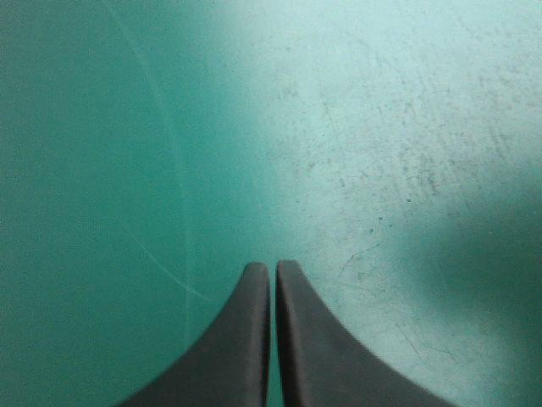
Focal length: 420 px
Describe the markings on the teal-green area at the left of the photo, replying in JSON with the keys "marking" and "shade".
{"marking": "thin curved lines", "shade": "lighter than the surface around them"}
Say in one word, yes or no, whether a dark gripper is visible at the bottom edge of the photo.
Yes
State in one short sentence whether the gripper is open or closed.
The gripper looks closed or nearly closed, with only a narrow gap between its fingers.
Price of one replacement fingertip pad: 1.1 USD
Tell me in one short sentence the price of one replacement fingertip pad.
One replacement fingertip pad costs 1.1 USD.
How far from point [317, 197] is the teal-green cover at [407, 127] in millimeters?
111 millimeters
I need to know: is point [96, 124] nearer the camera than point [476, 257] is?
no
